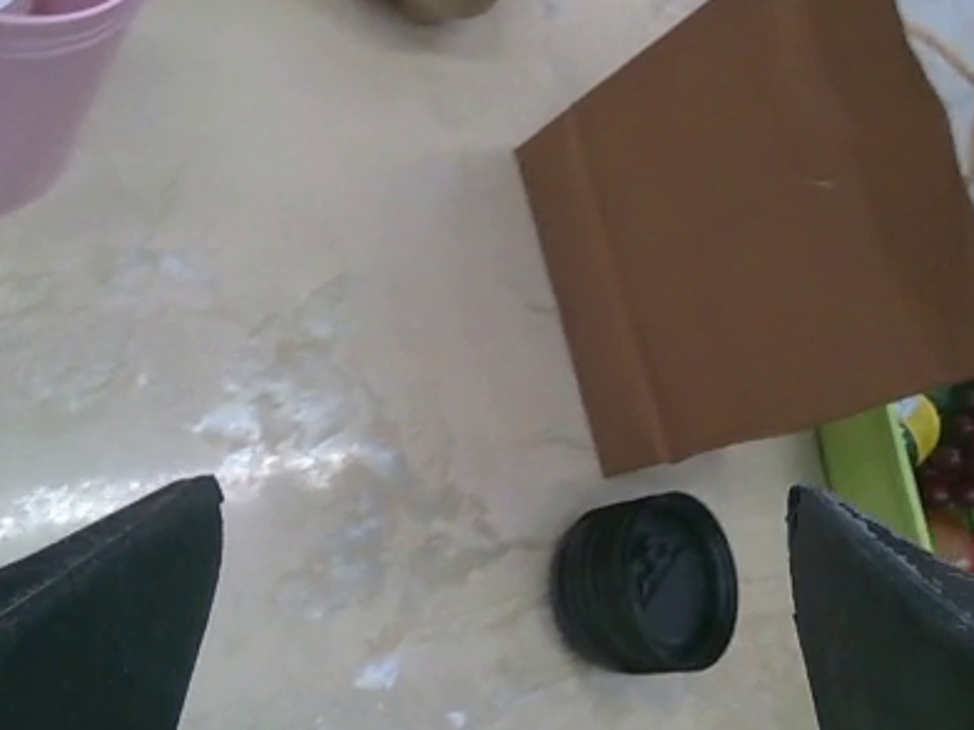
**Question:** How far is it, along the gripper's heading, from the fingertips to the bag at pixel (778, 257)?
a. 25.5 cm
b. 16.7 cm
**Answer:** a

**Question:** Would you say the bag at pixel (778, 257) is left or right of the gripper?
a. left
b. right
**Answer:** b

